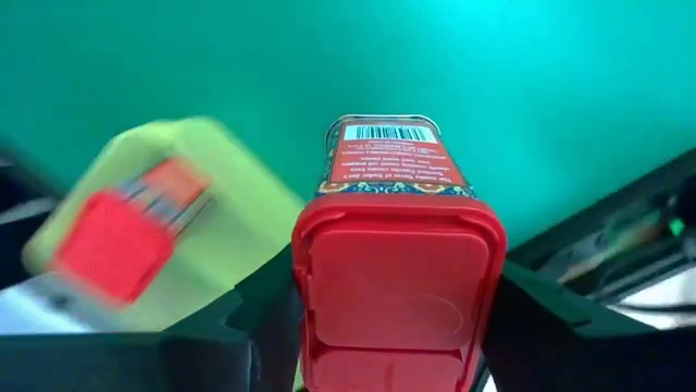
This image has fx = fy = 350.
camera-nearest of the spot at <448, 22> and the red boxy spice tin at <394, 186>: the red boxy spice tin at <394, 186>
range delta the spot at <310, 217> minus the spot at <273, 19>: -12 centimetres
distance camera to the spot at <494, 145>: 23 centimetres
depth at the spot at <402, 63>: 21 centimetres
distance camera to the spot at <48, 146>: 23 centimetres
